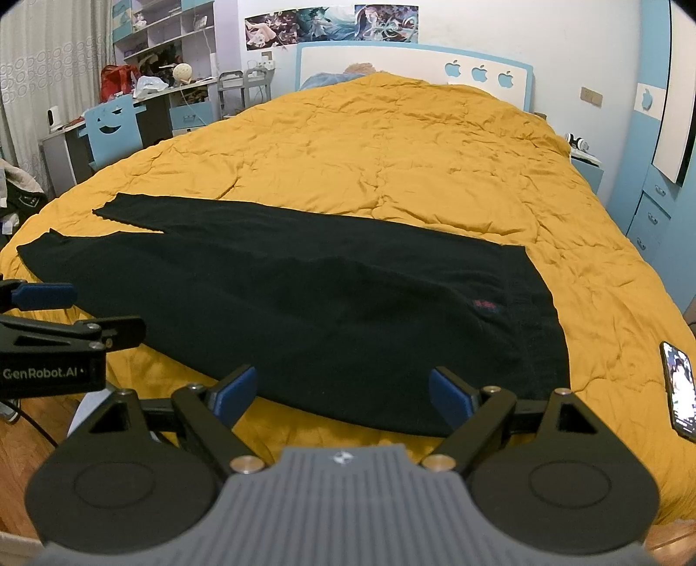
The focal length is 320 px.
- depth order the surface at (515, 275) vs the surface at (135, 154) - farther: The surface at (135, 154)
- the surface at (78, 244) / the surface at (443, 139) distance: 1170mm
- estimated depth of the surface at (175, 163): 852mm
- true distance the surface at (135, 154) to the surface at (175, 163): 196mm
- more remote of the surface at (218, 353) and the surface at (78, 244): The surface at (78, 244)
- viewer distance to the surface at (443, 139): 1084mm
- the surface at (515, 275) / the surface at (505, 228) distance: 166mm
